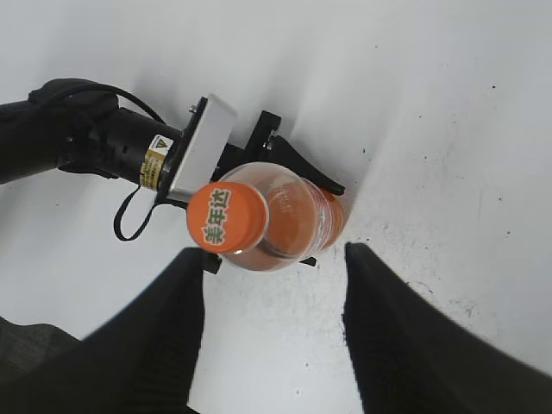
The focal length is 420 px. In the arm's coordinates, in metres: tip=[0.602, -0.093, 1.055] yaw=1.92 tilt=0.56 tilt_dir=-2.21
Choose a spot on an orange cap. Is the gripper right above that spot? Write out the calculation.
Orange cap: pixel (227, 211)
Spot straight below the gripper: (367, 227)
Gap right in the picture ≈ -0.029 m
Gap up in the picture ≈ 0.019 m
Picture right, in the arm's axes = (cos(yaw), sin(yaw)) = (cos(1.92), sin(1.92)) = (-0.342, 0.940)
Picture up, in the arm's axes = (-sin(yaw), cos(yaw)) = (-0.940, -0.342)
Move = gap right · picture right + gap up · picture up = -0.029 · (-0.342, 0.940) + 0.019 · (-0.940, -0.342) = (-0.008, -0.034) m
Goal = tip + move = (0.602, -0.093) + (-0.008, -0.034) = (0.594, -0.127) m
Distance to move = √((-0.008)² + (-0.034)²) = 0.035 m
Lined up (within 0.02 m)? 0.035 ≥ 0.02, so no
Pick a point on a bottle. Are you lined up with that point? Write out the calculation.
Bottle: pixel (263, 217)
Spot straight below the gripper: (367, 227)
Gap right in the picture ≈ -0.021 m
Gap up in the picture ≈ 0.016 m
Picture right, in the arm's axes = (cos(yaw), sin(yaw)) = (cos(1.92), sin(1.92)) = (-0.342, 0.940)
Picture up, in the arm's axes = (-sin(yaw), cos(yaw)) = (-0.940, -0.342)
Move = gap right · picture right + gap up · picture up = -0.021 · (-0.342, 0.940) + 0.016 · (-0.940, -0.342) = (-0.008, -0.025) m
Goal = tip + move = (0.602, -0.093) + (-0.008, -0.025) = (0.594, -0.118) m
Distance to move = √((-0.008)² + (-0.025)²) = 0.026 m
Lined up (within 0.02 m)? 0.026 ≥ 0.02, so no
